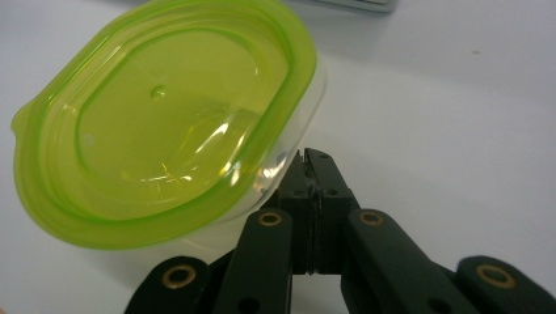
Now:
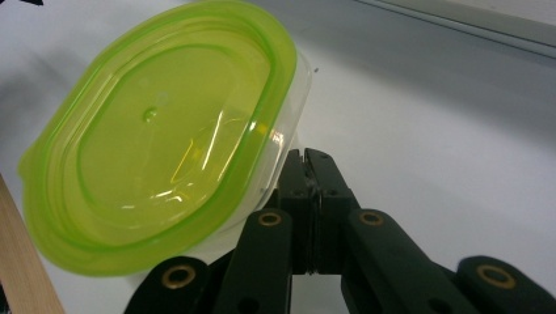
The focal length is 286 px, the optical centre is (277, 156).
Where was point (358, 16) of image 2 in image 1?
out of view
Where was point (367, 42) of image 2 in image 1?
out of view
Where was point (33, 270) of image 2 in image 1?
out of view
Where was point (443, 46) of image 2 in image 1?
out of view
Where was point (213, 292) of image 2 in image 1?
on the gripper
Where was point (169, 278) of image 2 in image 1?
on the gripper
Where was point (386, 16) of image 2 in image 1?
out of view
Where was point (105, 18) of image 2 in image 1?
out of view
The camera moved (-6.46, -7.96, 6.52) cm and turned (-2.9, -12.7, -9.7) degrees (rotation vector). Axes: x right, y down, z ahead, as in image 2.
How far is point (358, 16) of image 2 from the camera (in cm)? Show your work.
Same point in image 1: out of view, so can't triangulate
Depth by eye ≈ 17.3 cm
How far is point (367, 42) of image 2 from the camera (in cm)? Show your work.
Same point in image 1: out of view, so can't triangulate
Depth by eye ≈ 16.3 cm
